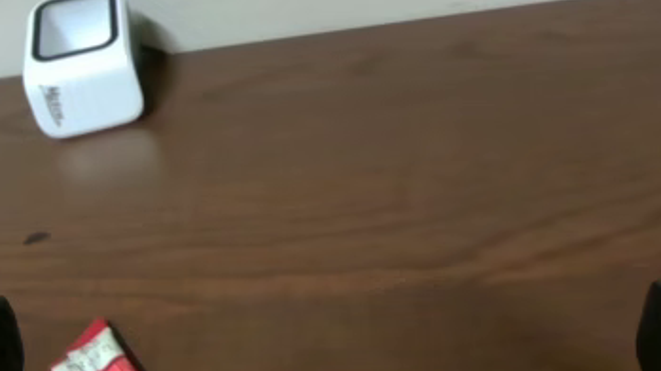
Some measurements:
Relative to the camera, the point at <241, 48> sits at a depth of 60.1 cm.
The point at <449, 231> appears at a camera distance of 35.4 cm.
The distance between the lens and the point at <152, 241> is 38.5 cm.
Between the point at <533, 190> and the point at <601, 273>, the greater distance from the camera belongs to the point at <533, 190>.
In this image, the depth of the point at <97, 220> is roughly 41.2 cm.
